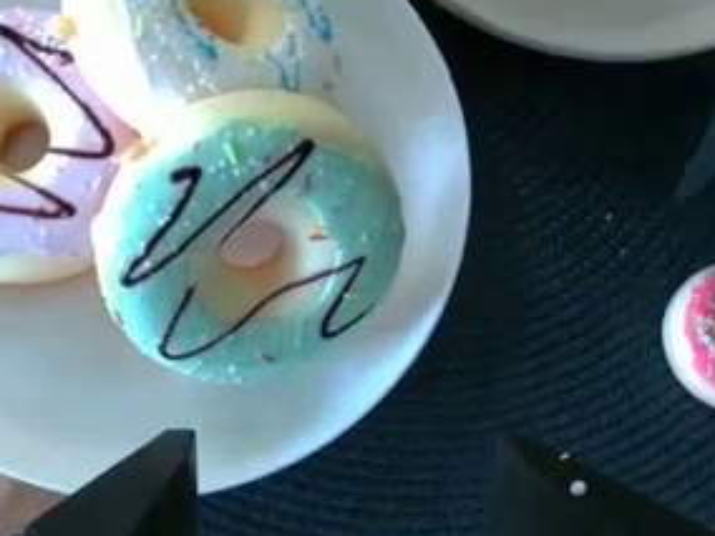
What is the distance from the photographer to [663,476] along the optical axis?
270 millimetres

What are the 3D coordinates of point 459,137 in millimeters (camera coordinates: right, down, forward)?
(31, -40, 262)

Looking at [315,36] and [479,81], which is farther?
[479,81]

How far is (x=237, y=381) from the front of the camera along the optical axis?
0.232 metres

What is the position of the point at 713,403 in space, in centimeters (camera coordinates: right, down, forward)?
(11.3, 4.4, 26.7)

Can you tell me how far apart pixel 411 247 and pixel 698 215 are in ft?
0.352

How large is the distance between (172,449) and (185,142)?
11.6 centimetres

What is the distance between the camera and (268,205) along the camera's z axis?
207 mm

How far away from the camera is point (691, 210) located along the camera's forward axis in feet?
0.968

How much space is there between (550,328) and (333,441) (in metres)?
0.082

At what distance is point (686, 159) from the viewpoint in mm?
299

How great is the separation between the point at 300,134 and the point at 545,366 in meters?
0.122

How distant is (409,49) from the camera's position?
269 mm

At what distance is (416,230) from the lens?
0.262 m

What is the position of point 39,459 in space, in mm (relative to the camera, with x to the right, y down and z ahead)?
(-91, 54, 221)

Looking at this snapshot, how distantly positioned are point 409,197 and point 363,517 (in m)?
0.103

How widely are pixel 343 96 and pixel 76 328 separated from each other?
11.4 centimetres

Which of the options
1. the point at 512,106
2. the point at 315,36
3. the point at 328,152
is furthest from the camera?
the point at 512,106

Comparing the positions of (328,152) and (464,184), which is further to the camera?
(464,184)

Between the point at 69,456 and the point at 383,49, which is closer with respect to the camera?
the point at 69,456

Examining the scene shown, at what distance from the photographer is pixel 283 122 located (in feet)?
0.663

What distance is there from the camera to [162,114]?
0.212 meters

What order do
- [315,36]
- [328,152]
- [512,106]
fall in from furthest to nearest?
[512,106] > [315,36] > [328,152]
